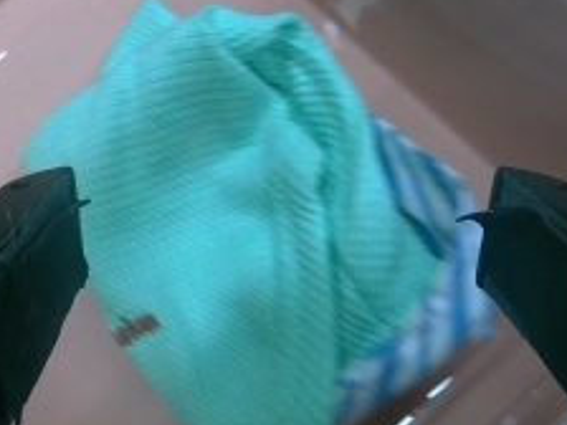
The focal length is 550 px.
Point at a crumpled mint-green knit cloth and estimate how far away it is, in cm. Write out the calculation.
Position in the image: (239, 234)
Edges: (117, 336), (374, 138)
Apparent size = √((374 − 117)² + (336 − 138)²) = 324 px
Real size ≈ 8.5 cm
Depth = focal length × real size ÷ apparent size = 550 × 8.5 ÷ 324 = 14.4 cm
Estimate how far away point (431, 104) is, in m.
0.187
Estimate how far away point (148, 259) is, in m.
0.149
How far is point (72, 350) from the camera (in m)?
0.179
